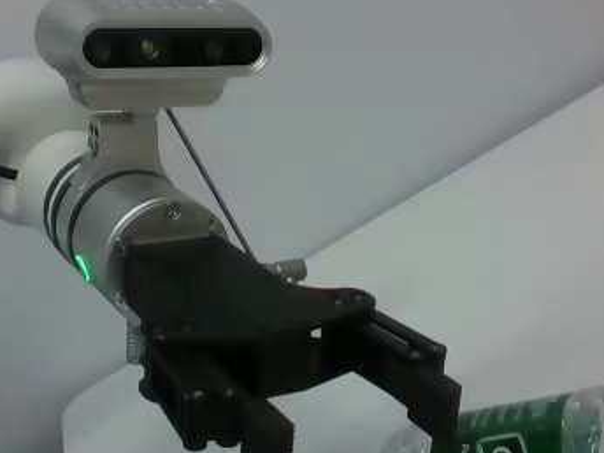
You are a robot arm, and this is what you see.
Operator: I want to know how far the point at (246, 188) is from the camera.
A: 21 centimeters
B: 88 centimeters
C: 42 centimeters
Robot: B
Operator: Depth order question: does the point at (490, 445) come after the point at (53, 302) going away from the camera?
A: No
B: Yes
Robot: A
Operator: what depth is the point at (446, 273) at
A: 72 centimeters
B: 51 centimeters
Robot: A
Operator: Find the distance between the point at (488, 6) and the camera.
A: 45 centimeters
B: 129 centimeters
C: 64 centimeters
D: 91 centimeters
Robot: D
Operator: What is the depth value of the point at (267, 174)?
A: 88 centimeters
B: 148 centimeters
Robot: A
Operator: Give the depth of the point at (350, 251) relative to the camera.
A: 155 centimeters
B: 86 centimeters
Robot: B
